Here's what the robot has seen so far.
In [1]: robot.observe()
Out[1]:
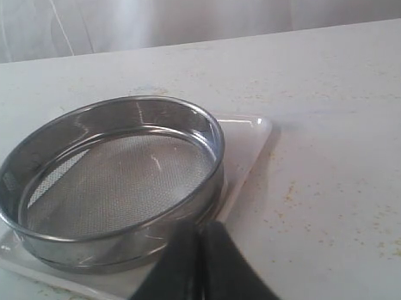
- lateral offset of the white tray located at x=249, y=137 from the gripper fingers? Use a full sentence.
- In the left-right direction, the white tray located at x=249, y=137 is displaced from the claw by 6.4 cm to the right.
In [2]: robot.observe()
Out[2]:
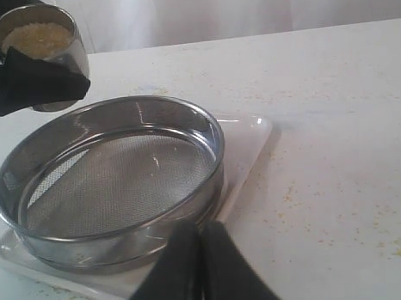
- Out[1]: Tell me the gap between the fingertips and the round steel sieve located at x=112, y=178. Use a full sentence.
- The Euclidean distance from the gripper fingertips to the round steel sieve located at x=112, y=178 is 32.9 cm.
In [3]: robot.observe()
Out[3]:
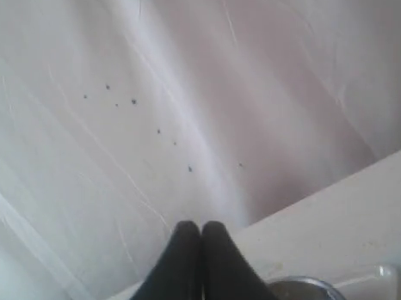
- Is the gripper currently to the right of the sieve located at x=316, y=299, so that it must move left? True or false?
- False
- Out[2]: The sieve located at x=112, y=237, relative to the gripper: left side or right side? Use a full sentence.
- The sieve located at x=112, y=237 is positioned to the gripper's left.
